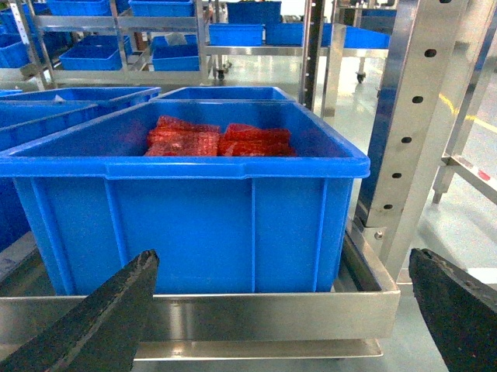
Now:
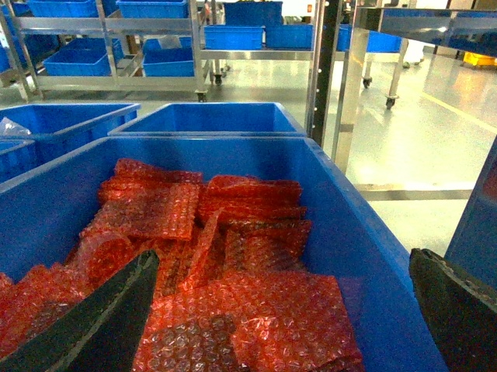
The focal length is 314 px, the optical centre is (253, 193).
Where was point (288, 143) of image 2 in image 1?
[282, 106]
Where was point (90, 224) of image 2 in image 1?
[146, 153]
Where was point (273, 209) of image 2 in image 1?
[270, 146]
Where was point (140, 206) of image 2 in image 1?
[179, 143]
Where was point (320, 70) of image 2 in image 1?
[308, 57]
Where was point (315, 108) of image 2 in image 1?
[305, 88]
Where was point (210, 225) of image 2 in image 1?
[228, 151]
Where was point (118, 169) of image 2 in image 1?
[160, 122]
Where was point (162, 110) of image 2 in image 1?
[180, 91]
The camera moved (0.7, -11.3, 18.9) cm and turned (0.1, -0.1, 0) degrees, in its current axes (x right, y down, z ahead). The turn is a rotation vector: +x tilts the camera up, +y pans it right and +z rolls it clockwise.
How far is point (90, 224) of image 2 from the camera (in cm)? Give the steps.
Match in image 1: (146, 153)
Lens distortion: small
Corrected for the turn = (146, 153) rotated by (-0.1, 0.1, 0) degrees = (147, 154)
Parallax in y = 154 - 224 = -70 px
Pixels from centre = 154 - 193 = -39 px
Depth = (focal length * move down - pixels from centre * move ahead) / parallax = (314 * (-11.3) - (-39) * 18.9) / (-70) = (-3548.2 - (-737.1)) / (-70) = -2811.1 / (-70) = 40.2 cm
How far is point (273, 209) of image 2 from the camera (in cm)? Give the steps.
Match in image 1: (270, 146)
Lens distortion: small
Corrected for the turn = (270, 146) rotated by (-0.1, 0.1, 0) degrees = (271, 147)
Parallax in y = 147 - 209 = -62 px
Pixels from centre = 147 - 193 = -46 px
Depth = (focal length * move down - pixels from centre * move ahead) / parallax = (314 * (-11.3) - (-46) * 18.9) / (-62) = (-3548.2 - (-869.4)) / (-62) = -2678.8 / (-62) = 43.2 cm
